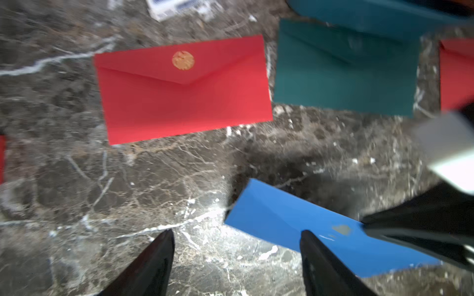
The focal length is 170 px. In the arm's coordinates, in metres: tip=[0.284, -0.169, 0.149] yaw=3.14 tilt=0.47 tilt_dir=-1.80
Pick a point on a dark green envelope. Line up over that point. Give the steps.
Dark green envelope: at (344, 74)
Where the gripper would land: (221, 180)
Error right in the image ≈ 0.179 m
Error up in the image ≈ 0.142 m
Image right, in the arm's axes = (cos(yaw), sin(yaw)) = (cos(3.14), sin(3.14)) = (-1.000, 0.002)
Image up, in the arm's axes = (-sin(yaw), cos(yaw)) = (-0.002, -1.000)
Move = error right * image right + error up * image up = 0.179 * (-1.000, 0.002) + 0.142 * (-0.002, -1.000) = (-0.179, -0.142) m
Target = tip + move = (0.284, -0.169) + (-0.179, -0.142) = (0.105, -0.311) m
Distance to move = sqrt((-0.179)^2 + (-0.142)^2) = 0.228 m
Lined up already (within 0.02 m)? 0.228 >= 0.02, so no
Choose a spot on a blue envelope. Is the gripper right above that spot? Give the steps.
Blue envelope: at (295, 220)
Where the gripper would land: (221, 180)
Error right in the image ≈ 0.080 m
Error up in the image ≈ -0.031 m
Image right, in the arm's axes = (cos(yaw), sin(yaw)) = (cos(3.14), sin(3.14)) = (-1.000, 0.002)
Image up, in the arm's axes = (-sin(yaw), cos(yaw)) = (-0.002, -1.000)
Move = error right * image right + error up * image up = 0.080 * (-1.000, 0.002) + (-0.031) * (-0.002, -1.000) = (-0.080, 0.031) m
Target = tip + move = (0.284, -0.169) + (-0.080, 0.031) = (0.204, -0.138) m
Distance to move = sqrt((-0.080)^2 + 0.031^2) = 0.086 m
Lined up (within 0.02 m)? 0.086 >= 0.02, so no
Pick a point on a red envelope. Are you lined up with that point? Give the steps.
Red envelope: at (184, 89)
Where the gripper would land: (221, 180)
Error right in the image ≈ -0.048 m
Error up in the image ≈ 0.117 m
Image right, in the arm's axes = (cos(yaw), sin(yaw)) = (cos(3.14), sin(3.14)) = (-1.000, 0.002)
Image up, in the arm's axes = (-sin(yaw), cos(yaw)) = (-0.002, -1.000)
Move = error right * image right + error up * image up = -0.048 * (-1.000, 0.002) + 0.117 * (-0.002, -1.000) = (0.048, -0.117) m
Target = tip + move = (0.284, -0.169) + (0.048, -0.117) = (0.332, -0.286) m
Distance to move = sqrt(0.048^2 + (-0.117)^2) = 0.126 m
Lined up (within 0.02 m)? 0.126 >= 0.02, so no
